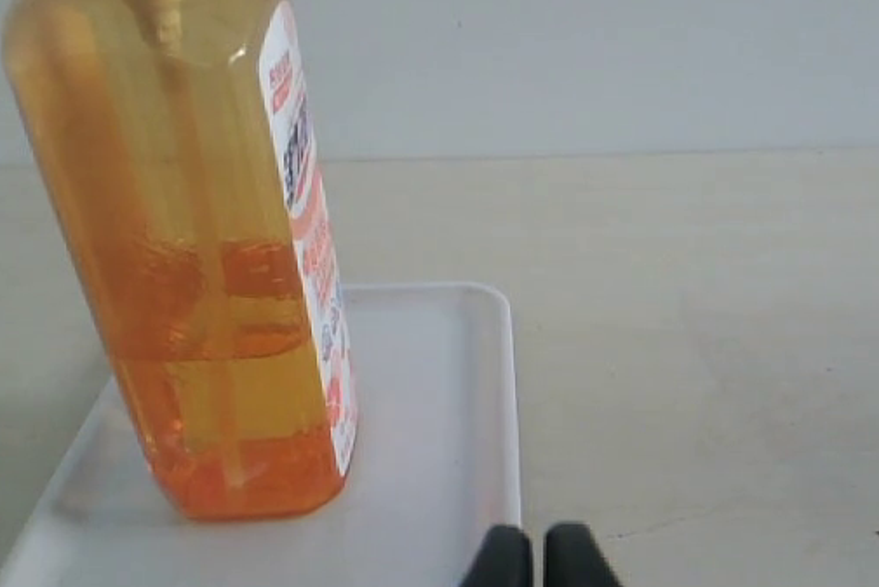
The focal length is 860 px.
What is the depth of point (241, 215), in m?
0.275
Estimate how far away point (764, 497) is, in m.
0.359
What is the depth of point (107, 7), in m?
0.246
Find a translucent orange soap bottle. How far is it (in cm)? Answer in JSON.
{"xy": [159, 80], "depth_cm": 24.9}
